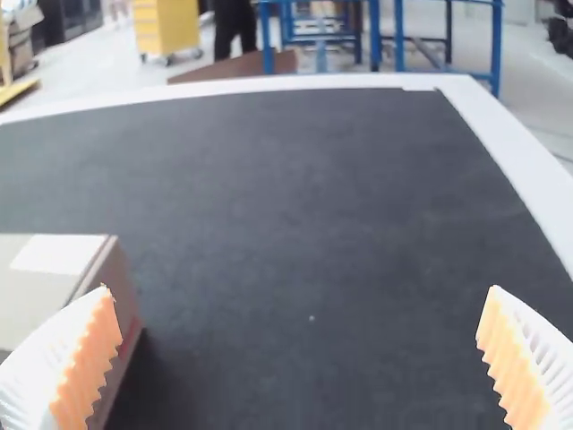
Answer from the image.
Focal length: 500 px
Input: How far back from the lens is the surface at (322, 405), in mm? Roughly is fine.
Output: 310 millimetres.
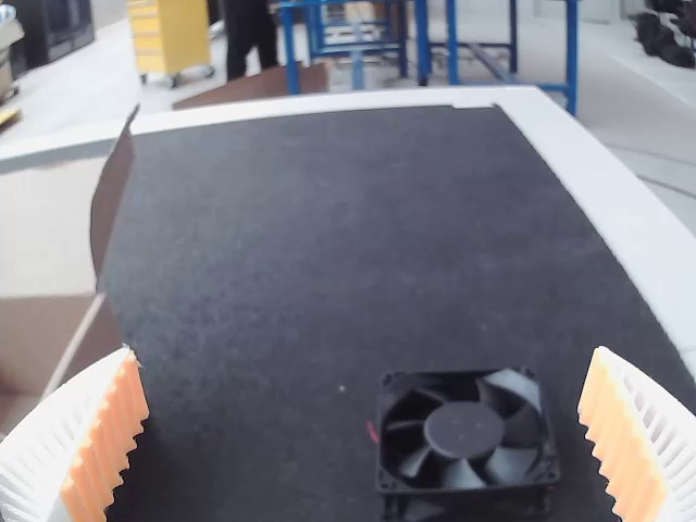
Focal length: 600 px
Input: How far back from the lens is the surface at (560, 22), in mm? Roughly is fine.
Output: 3646 millimetres.
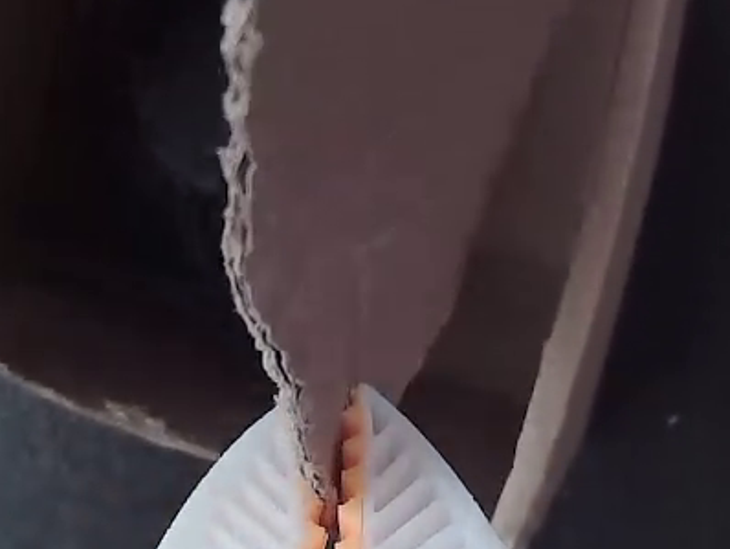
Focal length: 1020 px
Input: How far back from the lens is the surface at (642, 467), in mm? Roughly is fine.
Output: 237 millimetres.
